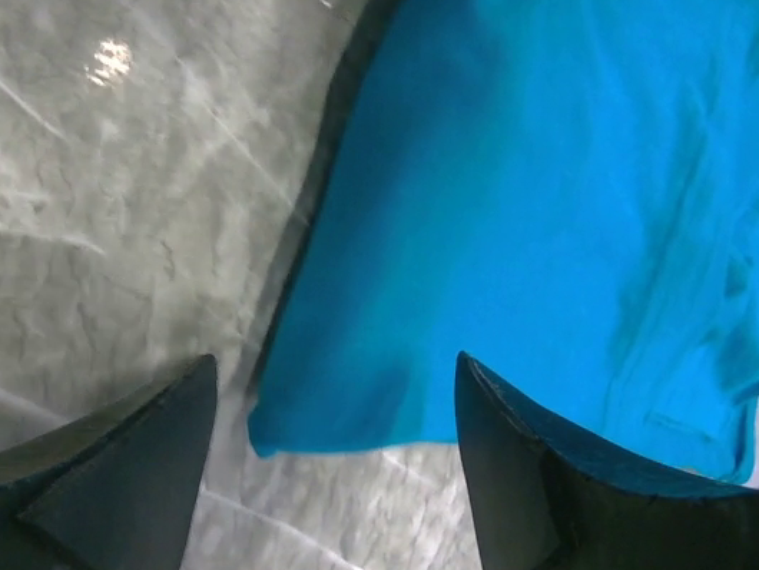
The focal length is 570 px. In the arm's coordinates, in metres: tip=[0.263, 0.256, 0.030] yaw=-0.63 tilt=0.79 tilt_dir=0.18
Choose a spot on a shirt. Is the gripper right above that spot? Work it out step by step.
Shirt: at (527, 216)
Spot straight below the gripper: (312, 355)
Error right in the image ≈ 0.086 m
Error up in the image ≈ 0.029 m
Image right, in the arm's axes = (cos(yaw), sin(yaw)) = (cos(-0.63), sin(-0.63)) = (0.808, -0.589)
Image up, in the arm's axes = (-sin(yaw), cos(yaw)) = (0.589, 0.808)
Move = error right × image right + error up × image up = 0.086 × (0.808, -0.589) + 0.029 × (0.589, 0.808) = (0.087, -0.027) m
Target = tip + move = (0.263, 0.256) + (0.087, -0.027) = (0.350, 0.229) m
Length of the move = √(0.087² + (-0.027)²) = 0.091 m
Lined up (within 0.02 m)? 0.091 ≥ 0.02, so no
